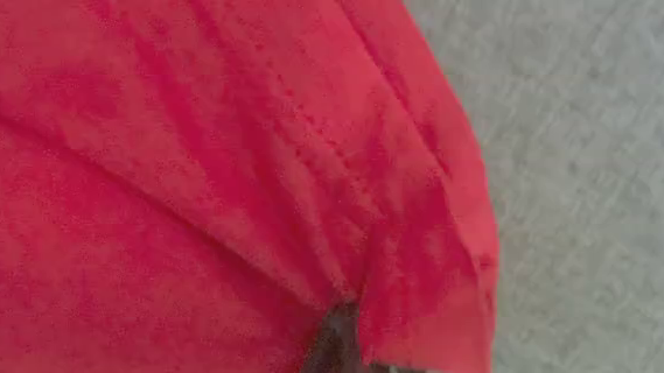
Q: From point x=372, y=252, how far is point x=47, y=135 in meters? Roughly is fine.
A: approximately 0.05m
Q: Point x=317, y=224 from point x=489, y=367, distance in meters? Roughly is fine.
A: approximately 0.04m
Q: Tell me the distance from the viewpoint to point x=476, y=239. Answer in meters. Roughly is fine.
A: approximately 0.09m
Q: From where this photo was taken, how far away is point x=524, y=243 in meters? Roughly is fine.
A: approximately 0.10m
Q: What is the depth value of point x=372, y=252 in meters? Roughly is fine.
A: approximately 0.09m
Q: What's the z-distance of point x=489, y=367 from the camera in meters? Roughly is fine.
A: approximately 0.10m
